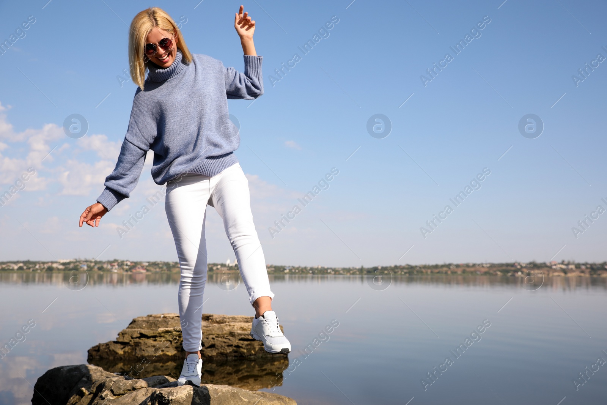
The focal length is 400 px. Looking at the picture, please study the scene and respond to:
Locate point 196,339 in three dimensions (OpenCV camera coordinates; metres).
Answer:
(-0.79, 1.01, 2.96)

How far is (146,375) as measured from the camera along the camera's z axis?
7926 millimetres

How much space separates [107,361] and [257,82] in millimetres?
8307

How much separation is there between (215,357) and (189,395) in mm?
6066

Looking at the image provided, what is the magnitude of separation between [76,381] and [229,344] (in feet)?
13.9

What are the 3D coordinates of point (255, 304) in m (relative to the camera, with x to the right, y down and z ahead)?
(-0.28, 0.59, 2.33)

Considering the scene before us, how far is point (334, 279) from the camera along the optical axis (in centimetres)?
7794

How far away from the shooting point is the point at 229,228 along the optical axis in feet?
8.39

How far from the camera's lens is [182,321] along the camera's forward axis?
2930 mm

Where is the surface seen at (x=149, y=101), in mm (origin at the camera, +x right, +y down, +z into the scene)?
(-1072, -701, 2807)

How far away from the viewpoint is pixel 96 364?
8.82 m

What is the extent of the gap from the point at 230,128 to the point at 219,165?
328 millimetres

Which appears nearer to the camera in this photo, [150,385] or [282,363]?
[150,385]

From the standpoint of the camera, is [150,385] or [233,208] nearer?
[233,208]

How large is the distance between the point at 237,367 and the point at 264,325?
272 inches

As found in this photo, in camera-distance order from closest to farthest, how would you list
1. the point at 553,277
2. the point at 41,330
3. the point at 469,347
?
1. the point at 469,347
2. the point at 41,330
3. the point at 553,277

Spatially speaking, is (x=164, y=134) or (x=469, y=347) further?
(x=469, y=347)

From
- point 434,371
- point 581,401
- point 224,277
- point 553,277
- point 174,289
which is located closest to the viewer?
point 224,277

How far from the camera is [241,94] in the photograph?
3000 millimetres

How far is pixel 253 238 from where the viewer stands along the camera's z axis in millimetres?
2523

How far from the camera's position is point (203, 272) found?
290cm

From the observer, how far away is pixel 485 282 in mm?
56250

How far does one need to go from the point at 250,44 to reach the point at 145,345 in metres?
7.85
